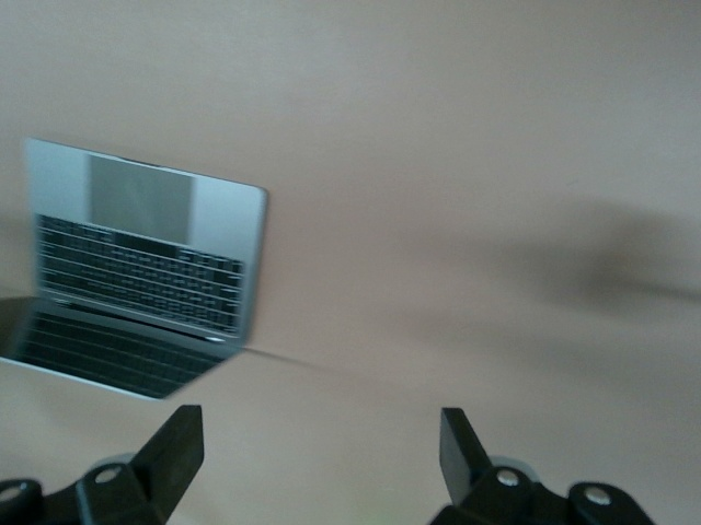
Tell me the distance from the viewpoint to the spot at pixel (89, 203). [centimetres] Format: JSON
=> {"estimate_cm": 51.7}
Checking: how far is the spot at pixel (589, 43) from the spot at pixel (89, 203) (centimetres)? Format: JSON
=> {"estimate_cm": 58.1}
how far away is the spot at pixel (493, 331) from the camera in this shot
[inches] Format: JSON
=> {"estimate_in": 19.7}
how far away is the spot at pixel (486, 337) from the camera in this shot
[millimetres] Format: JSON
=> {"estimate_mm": 503}
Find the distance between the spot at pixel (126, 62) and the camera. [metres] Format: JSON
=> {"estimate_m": 0.469}
